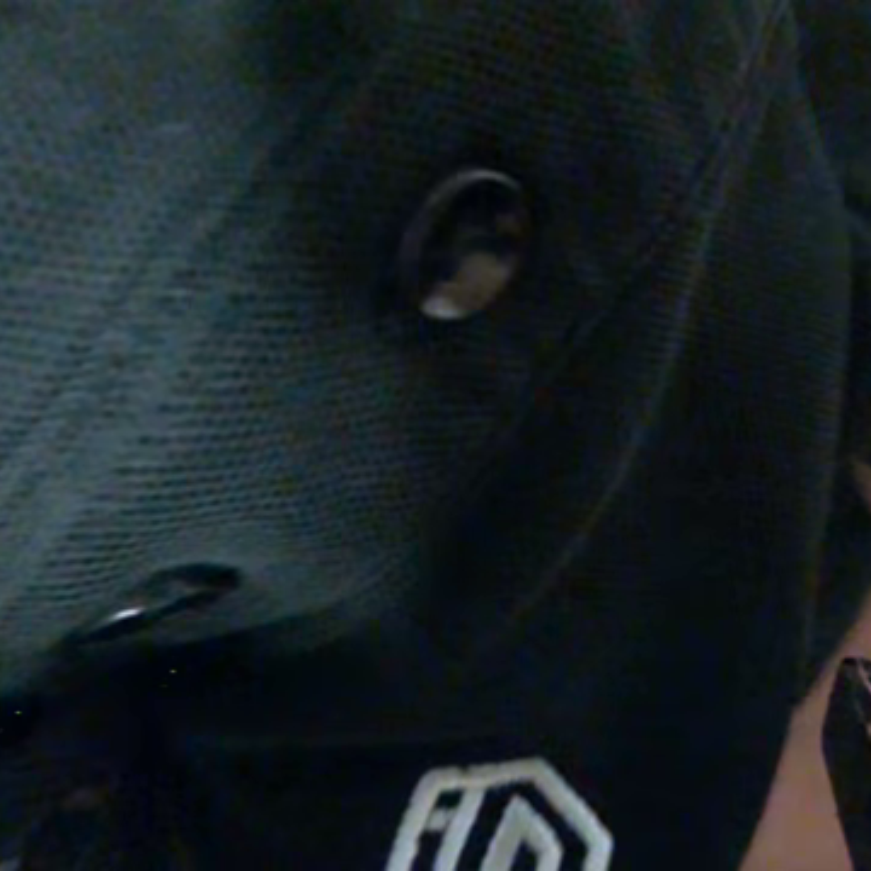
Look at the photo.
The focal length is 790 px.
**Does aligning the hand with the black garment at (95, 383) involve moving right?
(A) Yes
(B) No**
(B)

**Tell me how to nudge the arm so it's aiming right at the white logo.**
right 0.1 cm, down 0.6 cm

